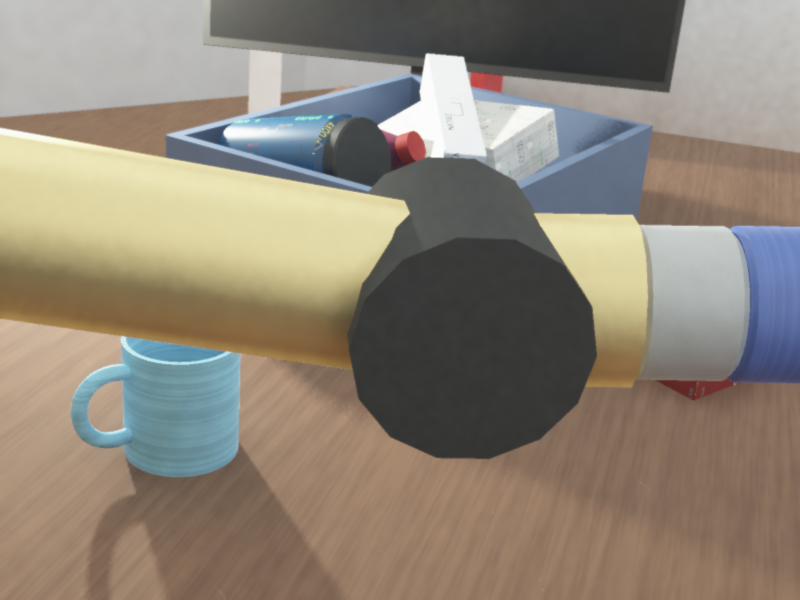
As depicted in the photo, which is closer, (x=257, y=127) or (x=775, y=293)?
(x=775, y=293)

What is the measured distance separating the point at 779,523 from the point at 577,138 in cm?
57.8

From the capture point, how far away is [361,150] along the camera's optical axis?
945 millimetres

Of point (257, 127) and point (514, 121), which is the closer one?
point (257, 127)

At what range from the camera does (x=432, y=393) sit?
0.412 m

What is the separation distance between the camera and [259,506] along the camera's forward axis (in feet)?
2.208

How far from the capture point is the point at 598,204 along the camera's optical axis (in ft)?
3.517

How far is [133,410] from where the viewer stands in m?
0.687

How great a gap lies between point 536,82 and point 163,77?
1.628 meters

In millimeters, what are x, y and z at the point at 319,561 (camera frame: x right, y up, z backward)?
(-46, -149, -628)

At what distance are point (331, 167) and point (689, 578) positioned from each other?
0.451 m

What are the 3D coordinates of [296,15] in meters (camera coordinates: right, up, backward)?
(-0.128, 0.352, -1.369)

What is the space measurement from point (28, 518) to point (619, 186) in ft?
2.237

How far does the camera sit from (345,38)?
1.373 m

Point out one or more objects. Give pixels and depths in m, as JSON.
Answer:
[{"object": "box", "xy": [451, 109], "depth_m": 1.072}]

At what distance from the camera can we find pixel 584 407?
82.2 cm

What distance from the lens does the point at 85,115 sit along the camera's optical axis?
4.171 m

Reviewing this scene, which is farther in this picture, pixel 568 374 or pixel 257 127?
pixel 257 127
